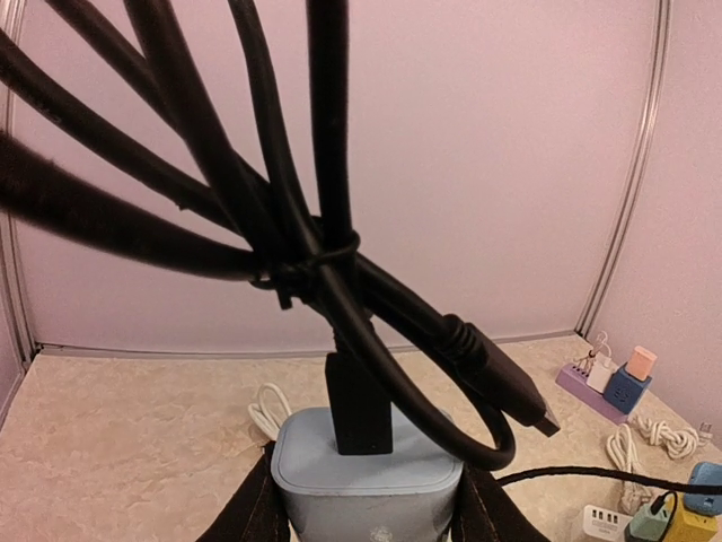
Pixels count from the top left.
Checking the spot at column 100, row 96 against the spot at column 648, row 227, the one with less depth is the spot at column 100, row 96.
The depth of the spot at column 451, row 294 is 722 mm.
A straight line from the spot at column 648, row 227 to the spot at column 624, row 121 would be 253 mm long.
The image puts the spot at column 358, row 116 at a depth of 538 mm.
